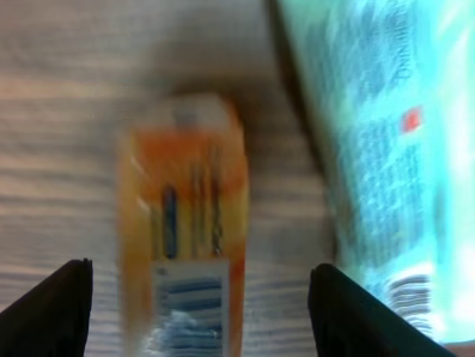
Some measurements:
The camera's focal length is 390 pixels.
Input: If the camera were pointing due south, would the teal packet at pixel column 439, row 41 be east or west of the pasta package at pixel column 184, row 193?
Output: west
Input: If I put my fingers on the right side of the pasta package at pixel column 184, row 193, from the camera's view, are they between the pasta package at pixel column 184, row 193 and the teal packet at pixel column 439, row 41?
Output: yes
